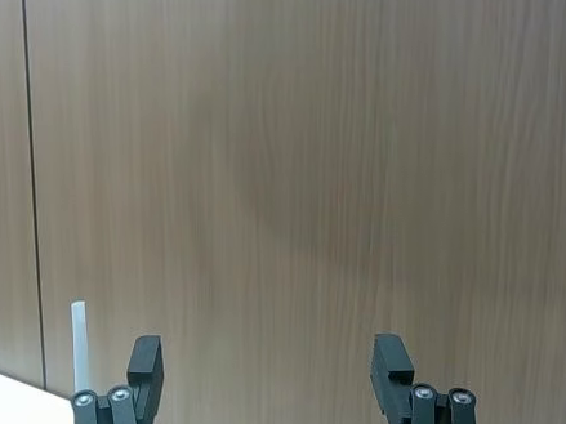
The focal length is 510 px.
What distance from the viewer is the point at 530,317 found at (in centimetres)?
35.8

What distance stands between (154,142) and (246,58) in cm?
12.9

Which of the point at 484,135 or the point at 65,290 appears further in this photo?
the point at 65,290

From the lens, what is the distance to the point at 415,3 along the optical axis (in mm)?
377

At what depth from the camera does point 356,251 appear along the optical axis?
16.27 inches

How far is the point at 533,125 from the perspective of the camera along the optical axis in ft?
1.145

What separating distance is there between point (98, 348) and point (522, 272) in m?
0.451

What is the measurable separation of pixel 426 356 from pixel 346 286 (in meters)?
0.081

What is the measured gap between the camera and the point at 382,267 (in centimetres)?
40.5

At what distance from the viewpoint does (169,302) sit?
0.513m

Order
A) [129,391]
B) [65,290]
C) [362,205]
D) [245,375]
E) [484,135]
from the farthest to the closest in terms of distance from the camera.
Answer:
[65,290], [245,375], [362,205], [484,135], [129,391]

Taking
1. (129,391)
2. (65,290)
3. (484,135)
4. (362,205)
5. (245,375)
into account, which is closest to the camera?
(129,391)

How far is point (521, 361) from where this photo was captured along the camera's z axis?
363 millimetres

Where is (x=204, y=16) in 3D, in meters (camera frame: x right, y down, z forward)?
(-0.071, -0.176, 0.461)

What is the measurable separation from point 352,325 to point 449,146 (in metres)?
0.159

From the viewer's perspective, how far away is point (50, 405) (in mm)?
588

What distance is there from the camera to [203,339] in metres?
0.496

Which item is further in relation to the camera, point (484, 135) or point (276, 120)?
point (276, 120)

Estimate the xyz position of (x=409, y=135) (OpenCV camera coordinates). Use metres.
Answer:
(0.092, -0.055, 0.386)

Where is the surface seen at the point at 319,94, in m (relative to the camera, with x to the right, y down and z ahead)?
(0.028, -0.093, 0.417)

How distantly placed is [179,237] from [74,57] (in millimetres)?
235

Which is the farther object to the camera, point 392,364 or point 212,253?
point 212,253

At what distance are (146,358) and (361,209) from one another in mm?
281
